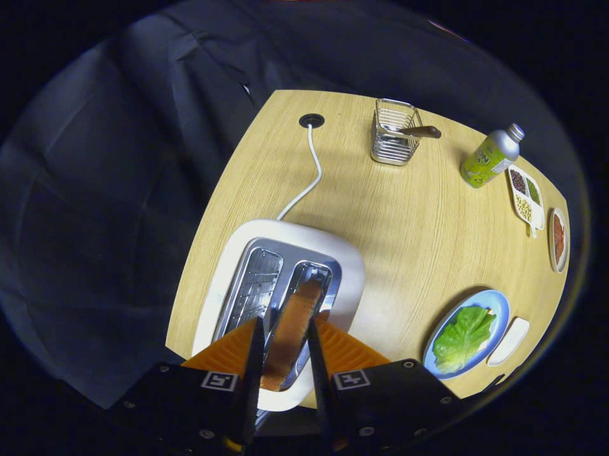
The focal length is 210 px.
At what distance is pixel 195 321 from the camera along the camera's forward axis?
34.4cm

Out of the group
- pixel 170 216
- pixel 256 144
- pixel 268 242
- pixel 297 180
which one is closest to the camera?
pixel 268 242

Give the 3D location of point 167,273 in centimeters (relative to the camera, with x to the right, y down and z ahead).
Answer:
(-47.7, 18.3, 60.1)

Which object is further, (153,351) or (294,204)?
(153,351)

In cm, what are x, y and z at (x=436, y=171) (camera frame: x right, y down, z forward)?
(26.9, -13.3, 34.7)

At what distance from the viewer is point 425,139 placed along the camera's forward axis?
1.220 feet

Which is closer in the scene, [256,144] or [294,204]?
[294,204]

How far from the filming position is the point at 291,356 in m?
0.119

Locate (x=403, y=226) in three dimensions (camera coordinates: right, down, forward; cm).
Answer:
(17.1, -0.5, 32.9)

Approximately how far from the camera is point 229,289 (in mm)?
177

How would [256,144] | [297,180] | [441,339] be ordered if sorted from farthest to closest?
1. [256,144]
2. [297,180]
3. [441,339]

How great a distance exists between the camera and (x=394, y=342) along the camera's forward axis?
273mm

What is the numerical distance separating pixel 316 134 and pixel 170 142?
541mm

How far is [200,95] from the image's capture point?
0.546m

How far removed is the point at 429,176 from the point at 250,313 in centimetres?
40.2

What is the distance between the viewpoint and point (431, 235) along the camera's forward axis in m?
0.316

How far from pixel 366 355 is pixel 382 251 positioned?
0.848 feet

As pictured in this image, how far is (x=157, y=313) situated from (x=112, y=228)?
0.370 meters

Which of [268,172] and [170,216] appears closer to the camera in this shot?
[268,172]

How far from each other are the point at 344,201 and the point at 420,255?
0.172 m

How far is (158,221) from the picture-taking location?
0.569 m

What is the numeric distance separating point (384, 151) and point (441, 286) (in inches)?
11.22

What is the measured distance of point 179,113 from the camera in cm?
54.6
